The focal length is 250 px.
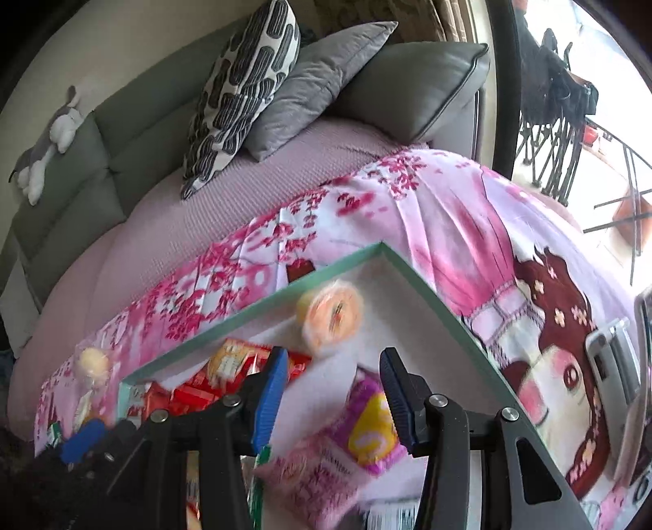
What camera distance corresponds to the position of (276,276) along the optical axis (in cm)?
23.9

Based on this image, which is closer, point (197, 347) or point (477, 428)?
point (477, 428)

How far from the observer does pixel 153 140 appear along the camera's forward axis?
58.6 centimetres

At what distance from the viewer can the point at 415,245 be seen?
0.215m

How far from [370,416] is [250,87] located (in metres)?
0.454

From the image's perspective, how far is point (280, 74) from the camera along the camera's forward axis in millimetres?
312

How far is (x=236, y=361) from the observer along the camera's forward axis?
136 millimetres

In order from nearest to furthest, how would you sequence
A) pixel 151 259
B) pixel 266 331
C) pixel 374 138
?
pixel 266 331 < pixel 151 259 < pixel 374 138

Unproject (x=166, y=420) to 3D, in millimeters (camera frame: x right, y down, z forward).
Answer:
(-52, 42, 59)

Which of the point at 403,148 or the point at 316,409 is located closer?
the point at 316,409

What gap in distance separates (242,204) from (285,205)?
0.251 feet

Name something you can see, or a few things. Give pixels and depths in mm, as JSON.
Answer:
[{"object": "blurred pink packet", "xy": [326, 469], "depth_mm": 97}]

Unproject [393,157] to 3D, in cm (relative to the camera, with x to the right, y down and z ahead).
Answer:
(9.1, -18.7, 31.9)

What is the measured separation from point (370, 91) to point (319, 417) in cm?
50.6

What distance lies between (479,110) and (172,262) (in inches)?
25.21

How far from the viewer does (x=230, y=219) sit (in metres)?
0.326

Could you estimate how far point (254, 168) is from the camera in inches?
14.91

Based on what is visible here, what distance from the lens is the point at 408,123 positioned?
33.7 cm
